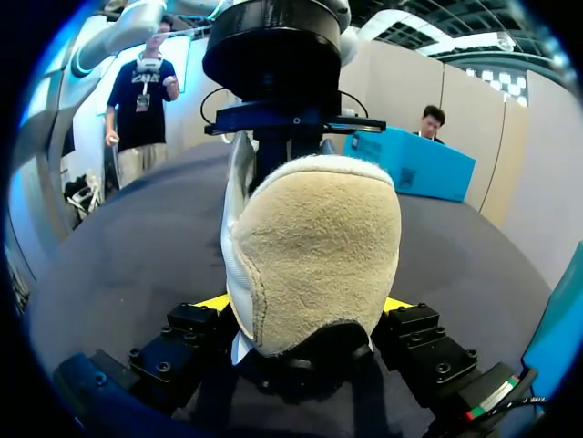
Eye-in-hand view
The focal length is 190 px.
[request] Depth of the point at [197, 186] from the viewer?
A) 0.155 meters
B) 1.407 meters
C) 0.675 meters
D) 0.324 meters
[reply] D
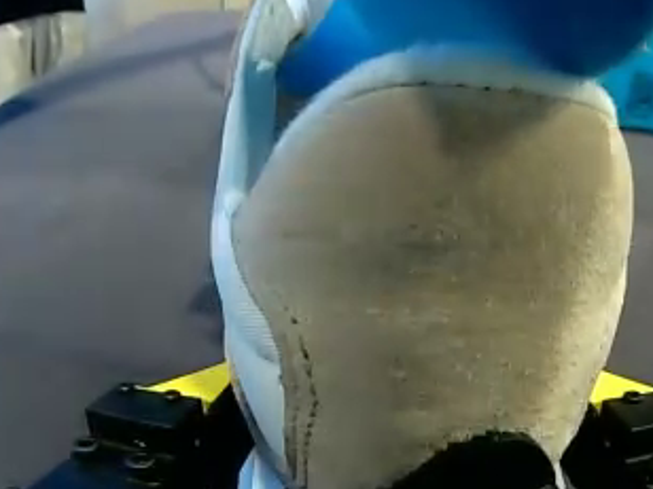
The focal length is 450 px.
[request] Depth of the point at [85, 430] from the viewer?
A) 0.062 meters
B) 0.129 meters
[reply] B
